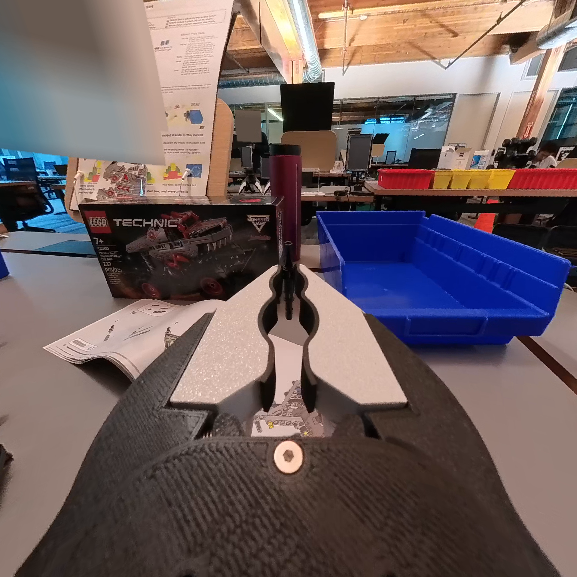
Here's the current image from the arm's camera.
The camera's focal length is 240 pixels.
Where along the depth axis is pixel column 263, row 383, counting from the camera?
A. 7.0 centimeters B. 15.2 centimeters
A
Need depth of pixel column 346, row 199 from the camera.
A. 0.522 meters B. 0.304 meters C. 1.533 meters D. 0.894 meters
C
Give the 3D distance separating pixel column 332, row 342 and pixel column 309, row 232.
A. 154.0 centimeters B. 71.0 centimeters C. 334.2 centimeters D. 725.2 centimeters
A
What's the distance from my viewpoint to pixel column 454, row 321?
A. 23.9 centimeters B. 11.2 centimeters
A
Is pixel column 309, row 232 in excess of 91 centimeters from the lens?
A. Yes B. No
A
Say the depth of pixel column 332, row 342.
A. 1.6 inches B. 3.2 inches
B
